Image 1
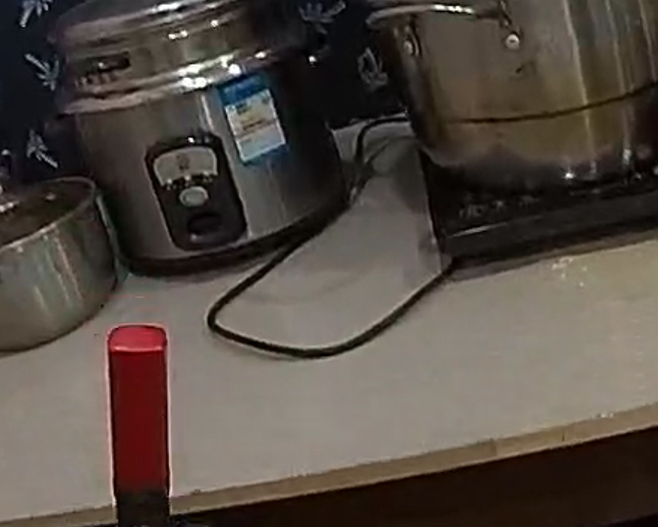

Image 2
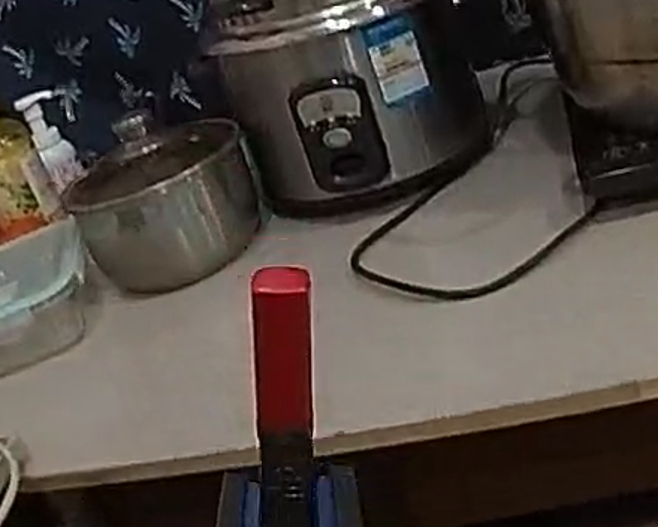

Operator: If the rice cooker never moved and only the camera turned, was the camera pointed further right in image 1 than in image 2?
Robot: yes
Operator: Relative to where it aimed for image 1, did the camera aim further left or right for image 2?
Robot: left
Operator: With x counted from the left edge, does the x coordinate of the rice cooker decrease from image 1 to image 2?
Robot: no
